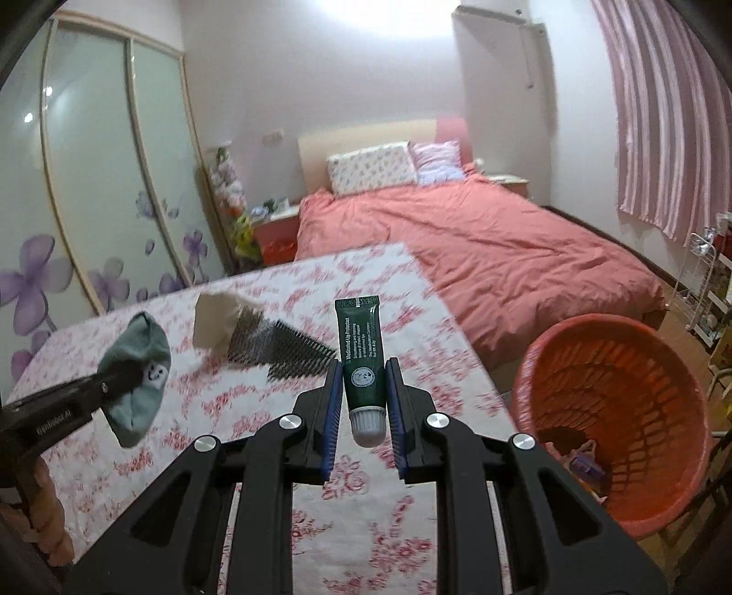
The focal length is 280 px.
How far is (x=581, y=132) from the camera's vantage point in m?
1.725

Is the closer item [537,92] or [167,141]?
[167,141]

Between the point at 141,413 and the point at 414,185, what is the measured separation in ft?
7.109

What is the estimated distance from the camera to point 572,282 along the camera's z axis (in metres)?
0.706

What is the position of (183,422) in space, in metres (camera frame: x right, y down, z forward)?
(-0.192, 0.130, 0.229)

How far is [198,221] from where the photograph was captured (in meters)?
1.865

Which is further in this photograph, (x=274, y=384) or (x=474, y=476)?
(x=274, y=384)

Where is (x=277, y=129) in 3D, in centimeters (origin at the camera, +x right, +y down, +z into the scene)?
(-72.8, -137.6, 193.6)

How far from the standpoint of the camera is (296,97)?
5.978ft

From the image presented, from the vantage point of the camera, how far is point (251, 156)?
2.012 meters

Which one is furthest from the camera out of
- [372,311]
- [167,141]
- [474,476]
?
[167,141]

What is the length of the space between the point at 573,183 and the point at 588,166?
290mm

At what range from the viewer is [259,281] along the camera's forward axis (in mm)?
474

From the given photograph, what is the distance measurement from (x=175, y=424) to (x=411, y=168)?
2.191 meters

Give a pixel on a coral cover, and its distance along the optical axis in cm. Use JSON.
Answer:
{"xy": [480, 247], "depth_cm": 103.4}

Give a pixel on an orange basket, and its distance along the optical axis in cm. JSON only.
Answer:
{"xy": [594, 323], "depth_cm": 26.6}

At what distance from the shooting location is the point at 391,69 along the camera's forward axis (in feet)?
5.858

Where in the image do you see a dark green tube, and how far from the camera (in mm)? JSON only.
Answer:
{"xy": [361, 348], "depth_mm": 123}

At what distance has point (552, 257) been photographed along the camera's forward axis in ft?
2.800

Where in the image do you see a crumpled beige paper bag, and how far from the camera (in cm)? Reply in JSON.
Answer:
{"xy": [215, 316], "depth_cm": 30.5}

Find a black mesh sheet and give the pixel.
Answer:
(279, 353)

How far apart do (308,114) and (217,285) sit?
2.046m
